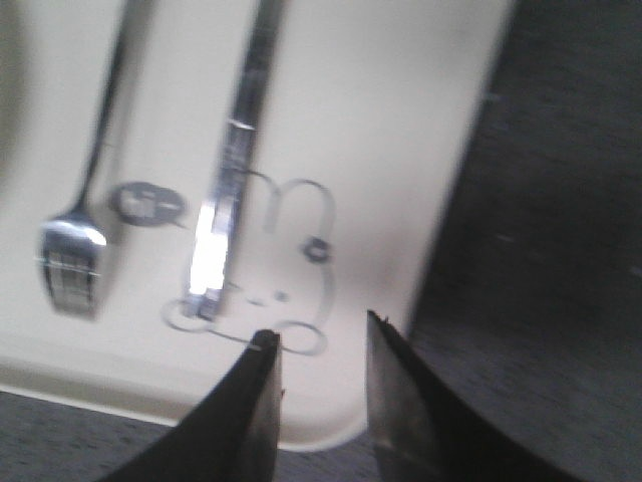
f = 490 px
How far must the jaws travel forward to reach the level of the silver fork at pixel [74, 241]? Round it.
8 cm
How far must the jaws travel forward to reach the level of the white plate at pixel [377, 82]? Round it.
9 cm
Shift needed to aim at the white plate at pixel [377, 82], excluding any forward motion? Round it.
2 cm to the right, then 6 cm up
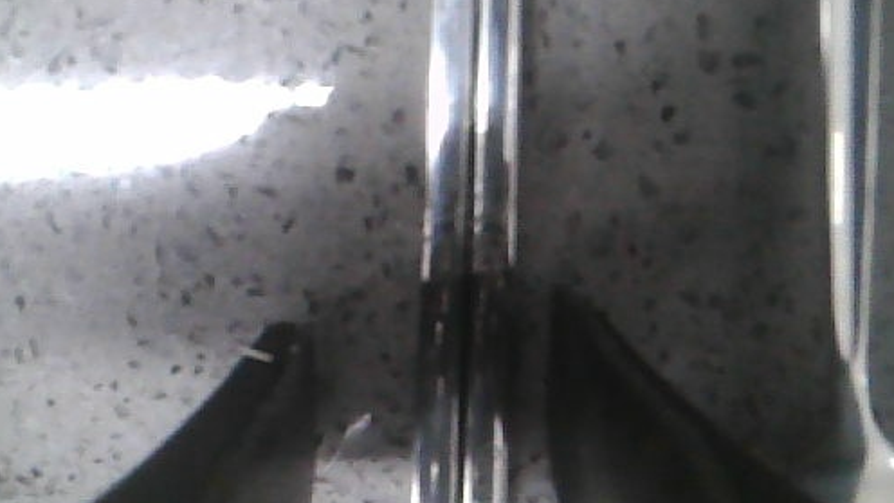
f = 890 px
Shift needed to aim at the spoon at pixel [867, 482], excluding any forward motion? Round it.
6 cm to the right, then 2 cm down
